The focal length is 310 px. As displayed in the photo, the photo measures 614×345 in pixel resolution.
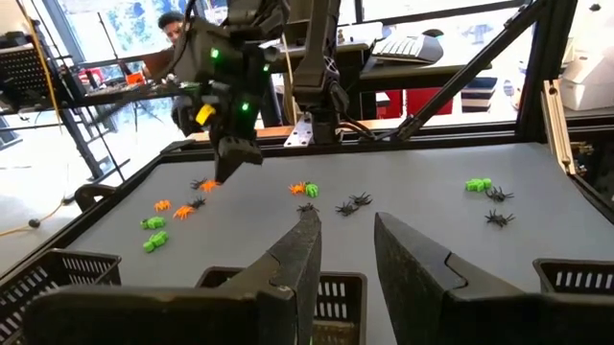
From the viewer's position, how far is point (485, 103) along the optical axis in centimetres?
301.2

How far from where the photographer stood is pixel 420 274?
6.7cm

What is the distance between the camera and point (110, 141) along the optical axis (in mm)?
3478

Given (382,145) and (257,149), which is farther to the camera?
(382,145)

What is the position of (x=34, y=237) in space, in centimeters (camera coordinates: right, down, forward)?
(-192.1, 42.5, 214.2)

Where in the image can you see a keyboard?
[408, 43]

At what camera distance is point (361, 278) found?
270mm

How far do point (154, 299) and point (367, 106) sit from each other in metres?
1.477

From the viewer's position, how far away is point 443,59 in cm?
93.0

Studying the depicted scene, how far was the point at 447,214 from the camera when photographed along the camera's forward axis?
16.33 inches

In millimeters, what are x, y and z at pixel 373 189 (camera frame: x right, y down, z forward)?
(100, 21, 491)

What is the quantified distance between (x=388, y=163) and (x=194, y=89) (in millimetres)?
341

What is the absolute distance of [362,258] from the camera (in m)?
0.368

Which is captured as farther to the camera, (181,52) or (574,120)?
(574,120)

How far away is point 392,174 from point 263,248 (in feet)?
0.820

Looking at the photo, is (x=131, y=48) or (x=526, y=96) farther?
(x=131, y=48)

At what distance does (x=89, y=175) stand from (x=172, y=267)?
10.426 feet

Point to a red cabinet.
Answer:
(422, 100)

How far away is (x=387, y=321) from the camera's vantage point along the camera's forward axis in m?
0.292
